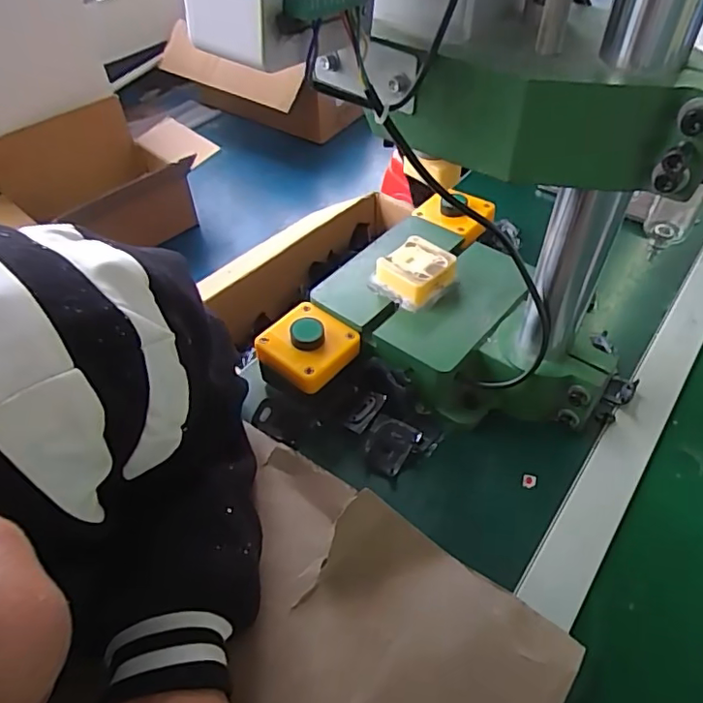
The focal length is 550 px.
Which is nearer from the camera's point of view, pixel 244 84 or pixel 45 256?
pixel 45 256

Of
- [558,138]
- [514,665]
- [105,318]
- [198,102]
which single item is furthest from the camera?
[198,102]

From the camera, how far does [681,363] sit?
508 mm

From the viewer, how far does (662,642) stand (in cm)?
41.8

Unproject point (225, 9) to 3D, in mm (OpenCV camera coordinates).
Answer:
(-56, -151, 253)

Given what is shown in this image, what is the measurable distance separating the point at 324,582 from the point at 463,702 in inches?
4.42

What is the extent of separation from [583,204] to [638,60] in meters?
0.08

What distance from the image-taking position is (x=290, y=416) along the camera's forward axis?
0.47 metres

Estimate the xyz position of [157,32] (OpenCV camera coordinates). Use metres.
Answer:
(-0.707, -1.163, 2.091)

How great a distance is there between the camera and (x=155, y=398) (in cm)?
24.0

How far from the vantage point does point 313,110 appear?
211.9 centimetres

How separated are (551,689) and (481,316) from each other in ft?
0.90

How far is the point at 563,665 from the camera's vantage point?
1.068 ft

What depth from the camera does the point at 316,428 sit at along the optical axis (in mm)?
466

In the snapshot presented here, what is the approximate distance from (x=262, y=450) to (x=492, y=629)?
218mm

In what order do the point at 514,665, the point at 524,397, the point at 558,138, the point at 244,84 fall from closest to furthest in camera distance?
1. the point at 558,138
2. the point at 514,665
3. the point at 524,397
4. the point at 244,84

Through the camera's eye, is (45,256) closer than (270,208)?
Yes

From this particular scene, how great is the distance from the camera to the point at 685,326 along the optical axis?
543 millimetres

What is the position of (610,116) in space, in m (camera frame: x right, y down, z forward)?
(0.134, -0.121, 0.282)

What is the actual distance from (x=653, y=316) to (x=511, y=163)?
32.8cm

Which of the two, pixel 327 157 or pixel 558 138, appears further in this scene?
pixel 327 157

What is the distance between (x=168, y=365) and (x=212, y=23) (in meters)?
0.16

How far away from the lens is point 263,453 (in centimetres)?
44.5
